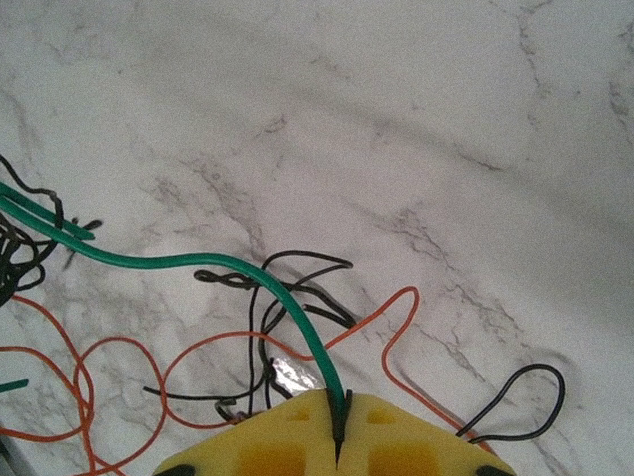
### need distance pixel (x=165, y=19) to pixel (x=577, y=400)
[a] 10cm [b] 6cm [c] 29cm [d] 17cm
[c] 29cm

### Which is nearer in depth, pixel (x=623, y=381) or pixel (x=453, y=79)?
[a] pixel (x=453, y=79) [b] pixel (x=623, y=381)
[b] pixel (x=623, y=381)

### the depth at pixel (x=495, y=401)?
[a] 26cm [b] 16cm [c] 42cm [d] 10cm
[b] 16cm

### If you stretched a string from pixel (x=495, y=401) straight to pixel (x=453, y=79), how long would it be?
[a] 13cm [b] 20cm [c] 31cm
[a] 13cm

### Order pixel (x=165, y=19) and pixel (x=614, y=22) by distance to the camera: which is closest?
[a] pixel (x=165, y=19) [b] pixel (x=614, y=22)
[b] pixel (x=614, y=22)

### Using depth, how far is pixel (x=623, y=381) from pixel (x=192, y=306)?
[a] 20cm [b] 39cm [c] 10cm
[a] 20cm

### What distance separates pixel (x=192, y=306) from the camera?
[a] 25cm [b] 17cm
[a] 25cm

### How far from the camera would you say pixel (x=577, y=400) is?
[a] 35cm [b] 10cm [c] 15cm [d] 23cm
[c] 15cm

